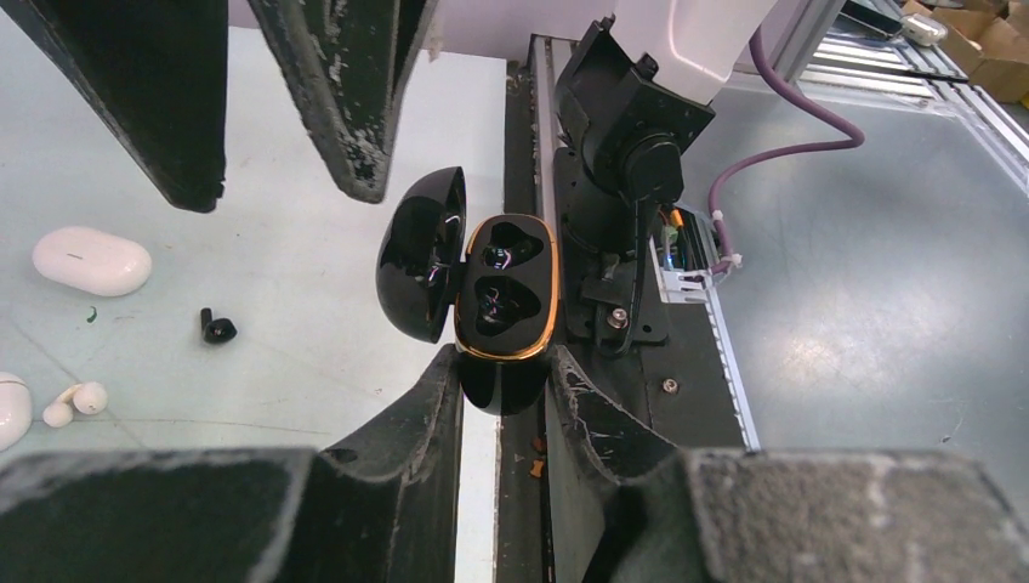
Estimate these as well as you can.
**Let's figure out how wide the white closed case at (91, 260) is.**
3.9 centimeters

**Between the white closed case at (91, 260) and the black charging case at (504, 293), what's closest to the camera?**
the black charging case

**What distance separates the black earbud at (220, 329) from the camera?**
31.4 centimeters

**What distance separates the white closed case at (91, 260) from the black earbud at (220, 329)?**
9.0 centimeters

